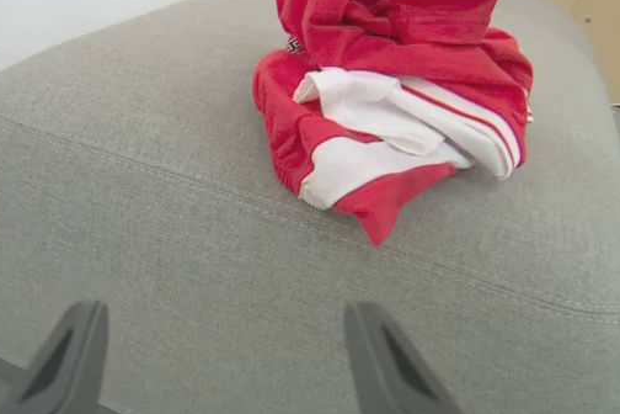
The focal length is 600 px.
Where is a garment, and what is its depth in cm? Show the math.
Location: (400, 62)
Edge pixels: (255, 77), (488, 20)
Size in the image = sqrt((488 - 255)^2 + (77 - 20)^2) = 240 px
Actual size: about 14.8 cm
Distance = focal length * actual size / size in the image = 600 * 14.8 / 240 = 37.0 cm
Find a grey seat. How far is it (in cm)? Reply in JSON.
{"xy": [116, 200], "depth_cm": 40.6}
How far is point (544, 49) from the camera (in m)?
0.704
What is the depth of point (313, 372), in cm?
38.3
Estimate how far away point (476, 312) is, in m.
0.346
